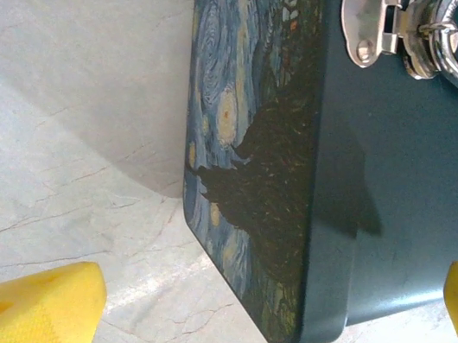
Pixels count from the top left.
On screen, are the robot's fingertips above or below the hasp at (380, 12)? below
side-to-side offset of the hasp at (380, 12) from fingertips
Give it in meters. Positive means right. +0.025
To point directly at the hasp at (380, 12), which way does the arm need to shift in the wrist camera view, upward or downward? up
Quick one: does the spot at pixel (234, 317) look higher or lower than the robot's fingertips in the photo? lower
